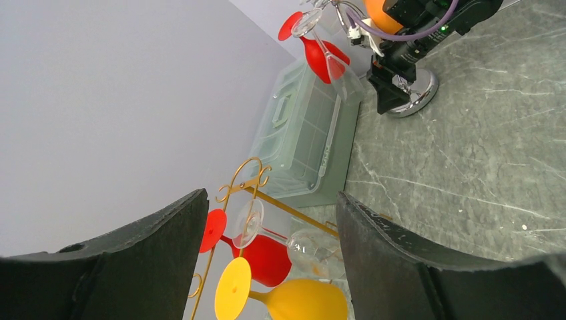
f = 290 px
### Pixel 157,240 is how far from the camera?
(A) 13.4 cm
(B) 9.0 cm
B

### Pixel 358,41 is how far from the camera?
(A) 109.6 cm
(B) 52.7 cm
B

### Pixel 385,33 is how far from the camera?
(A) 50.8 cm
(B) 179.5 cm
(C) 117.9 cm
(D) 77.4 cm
A

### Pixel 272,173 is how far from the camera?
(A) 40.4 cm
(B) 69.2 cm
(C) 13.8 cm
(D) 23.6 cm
B

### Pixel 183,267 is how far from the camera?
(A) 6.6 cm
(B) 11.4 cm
B

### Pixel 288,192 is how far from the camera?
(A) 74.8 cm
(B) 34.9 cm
A

